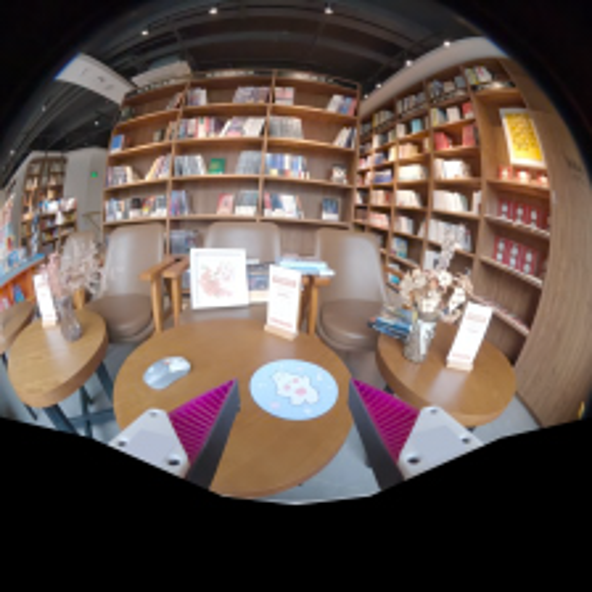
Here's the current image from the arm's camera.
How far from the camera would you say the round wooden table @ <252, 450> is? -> 33 cm
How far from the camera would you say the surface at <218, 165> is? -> 188 cm
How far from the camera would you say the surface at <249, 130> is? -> 163 cm
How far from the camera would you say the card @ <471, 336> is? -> 55 cm
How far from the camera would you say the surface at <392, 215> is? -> 295 cm
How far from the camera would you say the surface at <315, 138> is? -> 200 cm
